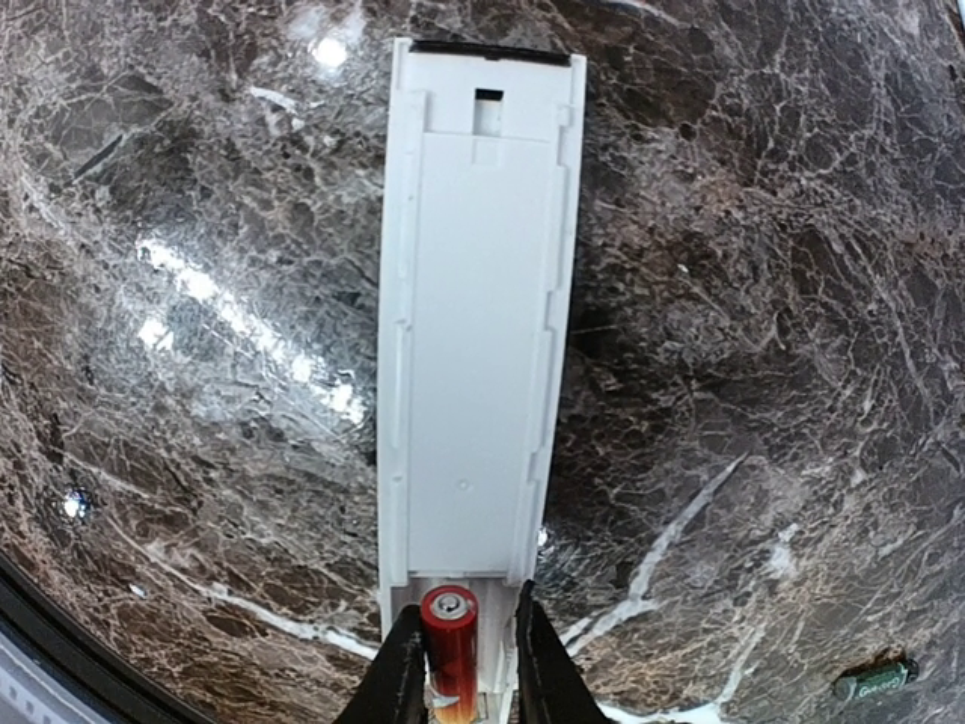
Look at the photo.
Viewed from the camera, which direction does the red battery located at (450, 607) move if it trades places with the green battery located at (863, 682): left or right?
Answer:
right
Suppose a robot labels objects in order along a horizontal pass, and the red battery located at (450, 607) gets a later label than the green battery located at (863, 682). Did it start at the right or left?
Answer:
right
